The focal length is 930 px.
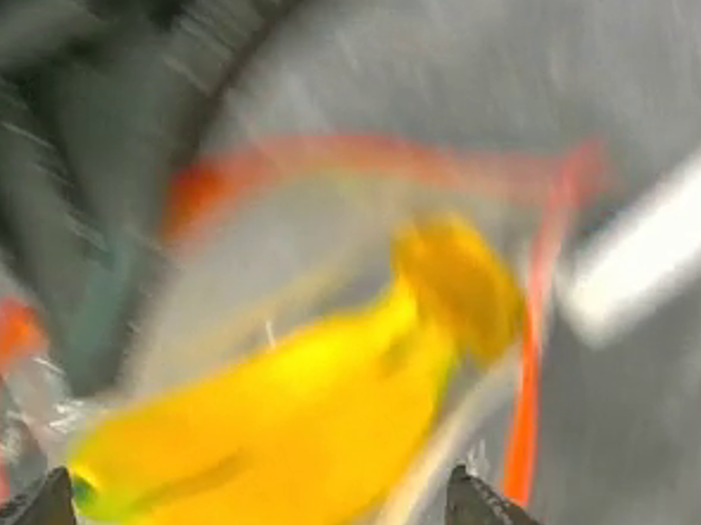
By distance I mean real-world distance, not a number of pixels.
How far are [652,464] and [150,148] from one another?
0.890 ft

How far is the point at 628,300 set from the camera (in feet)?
1.30

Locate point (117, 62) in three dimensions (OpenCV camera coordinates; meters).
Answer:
(-0.050, -0.042, 0.199)

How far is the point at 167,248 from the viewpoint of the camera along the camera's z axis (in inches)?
8.48

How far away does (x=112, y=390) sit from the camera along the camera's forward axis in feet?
0.72

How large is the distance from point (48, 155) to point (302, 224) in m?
0.25

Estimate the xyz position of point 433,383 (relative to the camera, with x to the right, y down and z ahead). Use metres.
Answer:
(0.029, 0.044, 0.335)

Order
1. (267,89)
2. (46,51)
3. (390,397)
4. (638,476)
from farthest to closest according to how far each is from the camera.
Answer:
(267,89), (638,476), (390,397), (46,51)

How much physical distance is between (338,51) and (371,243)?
0.11m

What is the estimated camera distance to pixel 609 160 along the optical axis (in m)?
0.44

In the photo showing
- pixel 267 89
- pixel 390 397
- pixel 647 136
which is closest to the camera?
pixel 390 397

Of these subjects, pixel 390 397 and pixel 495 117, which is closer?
pixel 390 397

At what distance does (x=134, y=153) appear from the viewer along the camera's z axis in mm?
202

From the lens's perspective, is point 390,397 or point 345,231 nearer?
point 390,397

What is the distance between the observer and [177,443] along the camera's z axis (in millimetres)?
274

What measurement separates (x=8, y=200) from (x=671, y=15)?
1.144 ft

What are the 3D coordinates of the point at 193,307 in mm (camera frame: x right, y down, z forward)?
(-77, 22, 449)

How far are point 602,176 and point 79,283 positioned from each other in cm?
28.6

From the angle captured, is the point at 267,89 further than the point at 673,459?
Yes

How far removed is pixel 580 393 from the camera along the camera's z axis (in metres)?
0.40

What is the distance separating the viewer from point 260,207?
461 mm

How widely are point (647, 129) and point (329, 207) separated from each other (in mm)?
148

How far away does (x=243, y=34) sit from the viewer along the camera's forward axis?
0.20 m
